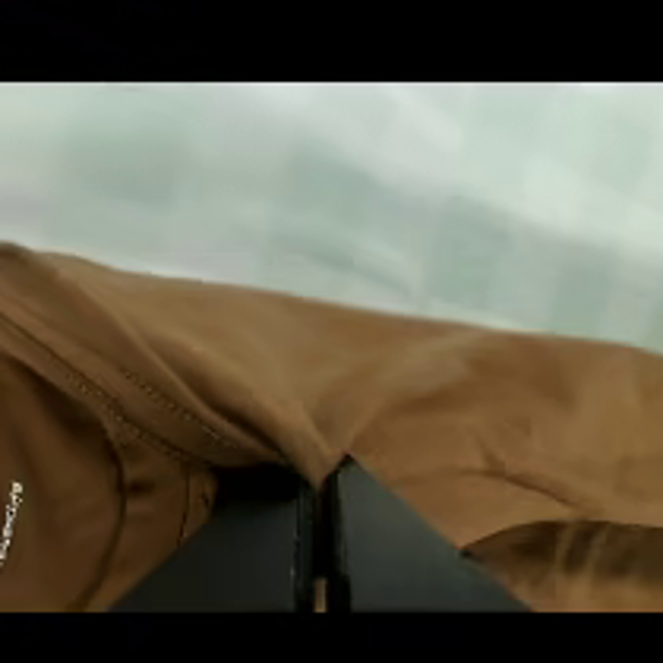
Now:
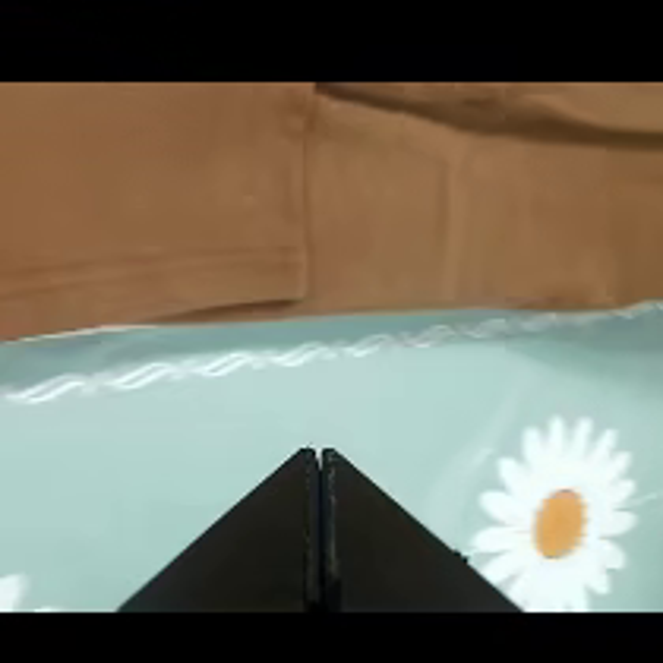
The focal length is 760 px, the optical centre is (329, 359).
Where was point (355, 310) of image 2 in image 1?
out of view
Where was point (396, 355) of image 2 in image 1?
out of view
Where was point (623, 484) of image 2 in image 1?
out of view
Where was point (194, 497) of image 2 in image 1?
out of view
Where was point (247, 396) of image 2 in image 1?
out of view
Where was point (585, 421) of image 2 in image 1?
out of view
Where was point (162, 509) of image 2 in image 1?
out of view
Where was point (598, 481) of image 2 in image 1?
out of view
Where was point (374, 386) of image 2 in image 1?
out of view
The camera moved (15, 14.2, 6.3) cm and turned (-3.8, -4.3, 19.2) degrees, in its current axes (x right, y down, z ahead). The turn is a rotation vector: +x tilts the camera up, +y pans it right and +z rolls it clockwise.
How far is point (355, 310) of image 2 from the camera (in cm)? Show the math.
Match in image 1: out of view, so can't triangulate
Depth by eye ≈ 34.9 cm
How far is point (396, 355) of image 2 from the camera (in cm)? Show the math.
Match in image 1: out of view, so can't triangulate
Depth by eye ≈ 36.2 cm
